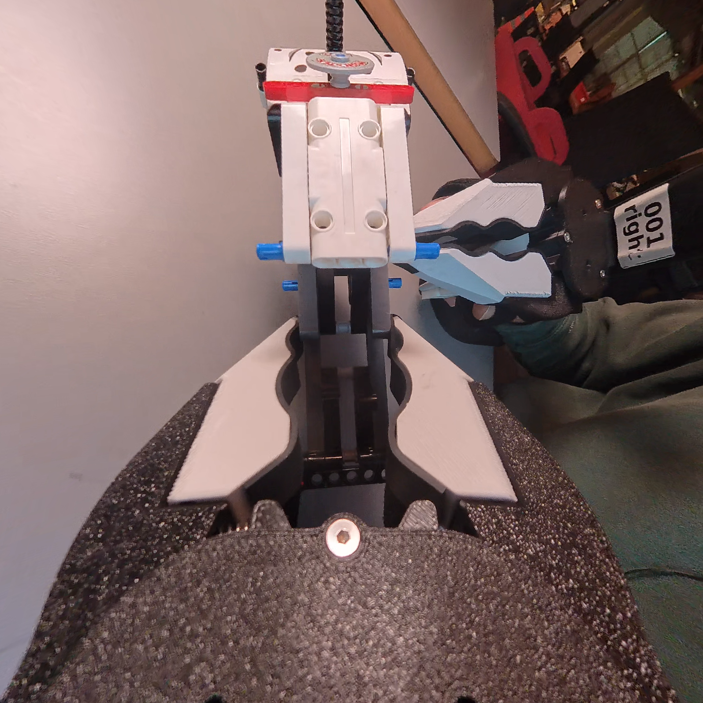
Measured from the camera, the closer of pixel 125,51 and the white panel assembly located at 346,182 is the white panel assembly located at 346,182.
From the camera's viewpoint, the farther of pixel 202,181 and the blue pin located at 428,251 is pixel 202,181.
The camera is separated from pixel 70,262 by 0.126m.
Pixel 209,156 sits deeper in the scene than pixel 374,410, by 0.059m.
